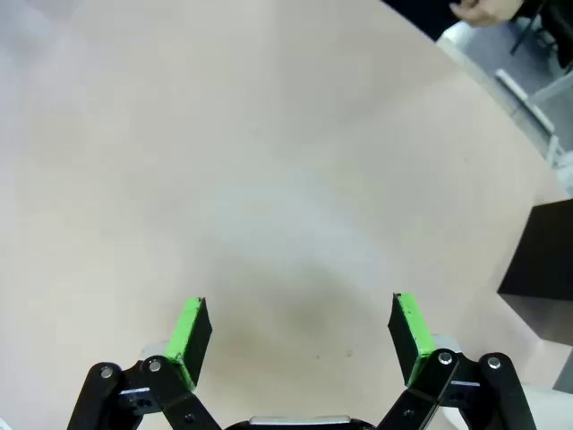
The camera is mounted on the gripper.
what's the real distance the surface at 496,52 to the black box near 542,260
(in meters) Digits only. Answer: 1.817
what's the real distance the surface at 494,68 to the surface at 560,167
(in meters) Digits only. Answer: 0.668
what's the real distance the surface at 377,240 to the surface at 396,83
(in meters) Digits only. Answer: 0.151
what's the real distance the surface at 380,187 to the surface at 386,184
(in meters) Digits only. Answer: 0.006
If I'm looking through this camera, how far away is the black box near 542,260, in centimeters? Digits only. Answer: 24.1
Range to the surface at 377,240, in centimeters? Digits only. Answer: 26.4
